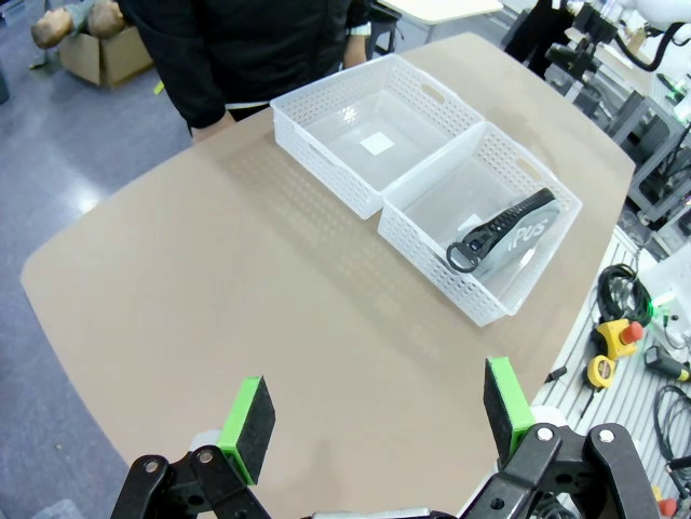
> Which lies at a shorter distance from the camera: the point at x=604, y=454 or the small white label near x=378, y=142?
the point at x=604, y=454
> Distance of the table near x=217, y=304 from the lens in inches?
approx. 17.3 in
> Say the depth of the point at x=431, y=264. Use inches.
approx. 19.3 in
